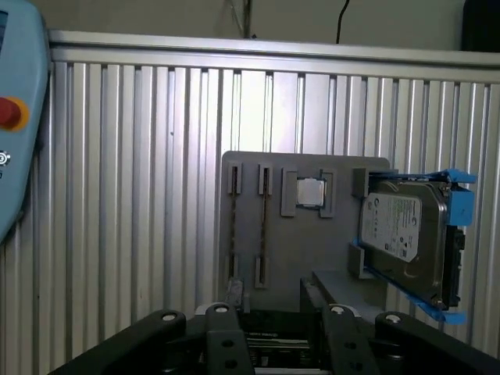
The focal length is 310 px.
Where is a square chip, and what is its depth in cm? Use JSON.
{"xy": [311, 192], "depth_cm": 36.7}
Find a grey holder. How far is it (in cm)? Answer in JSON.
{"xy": [305, 242], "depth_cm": 37.8}
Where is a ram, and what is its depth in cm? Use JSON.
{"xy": [263, 225], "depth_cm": 37.2}
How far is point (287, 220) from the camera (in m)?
0.375
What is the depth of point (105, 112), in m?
0.372
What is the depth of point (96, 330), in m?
0.381
